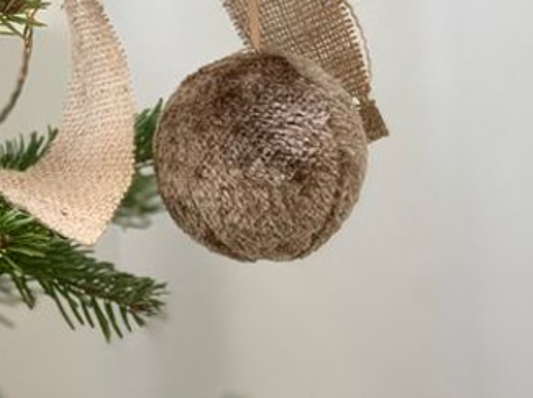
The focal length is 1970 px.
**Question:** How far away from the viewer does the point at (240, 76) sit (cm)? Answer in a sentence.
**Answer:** In camera coordinates, the point at (240, 76) has a depth of 73.8 cm.

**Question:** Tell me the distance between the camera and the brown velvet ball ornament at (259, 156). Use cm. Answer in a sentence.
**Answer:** In camera coordinates, the brown velvet ball ornament at (259, 156) has a depth of 71.5 cm.

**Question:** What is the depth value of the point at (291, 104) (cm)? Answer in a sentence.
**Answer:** The distance between the lens and the point at (291, 104) is 72.5 cm.

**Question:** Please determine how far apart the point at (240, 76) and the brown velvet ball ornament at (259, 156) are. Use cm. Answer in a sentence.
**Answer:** Going straight from the point at (240, 76) to the brown velvet ball ornament at (259, 156) covers 3.7 cm.

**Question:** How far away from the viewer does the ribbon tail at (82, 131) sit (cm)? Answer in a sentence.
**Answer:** Looking through the camera, the ribbon tail at (82, 131) is about 73.8 cm away.

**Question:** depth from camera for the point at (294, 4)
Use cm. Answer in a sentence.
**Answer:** The scene depth at the point at (294, 4) is 80.0 cm.

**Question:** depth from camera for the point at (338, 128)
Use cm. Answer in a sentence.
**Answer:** The image puts the point at (338, 128) at a depth of 72.3 cm.

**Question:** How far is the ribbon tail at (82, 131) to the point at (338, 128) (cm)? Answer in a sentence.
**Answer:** The vector from the ribbon tail at (82, 131) to the point at (338, 128) has a length of 9.6 cm.

